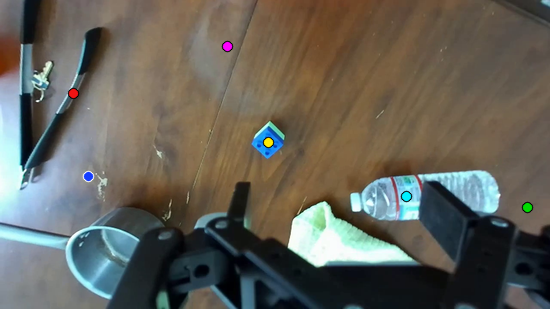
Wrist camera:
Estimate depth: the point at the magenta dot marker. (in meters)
Around 0.437 meters.

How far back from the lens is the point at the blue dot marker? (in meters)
Around 0.544 meters.

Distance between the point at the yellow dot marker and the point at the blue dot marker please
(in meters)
Around 0.333 meters.

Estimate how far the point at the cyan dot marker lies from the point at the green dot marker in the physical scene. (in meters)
Around 0.222 meters.

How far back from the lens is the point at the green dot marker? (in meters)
Around 0.495 meters.

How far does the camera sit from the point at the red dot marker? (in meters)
Around 0.484 meters.

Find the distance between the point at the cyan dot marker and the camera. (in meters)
Around 0.439 meters.

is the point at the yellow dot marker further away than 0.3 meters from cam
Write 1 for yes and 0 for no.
1

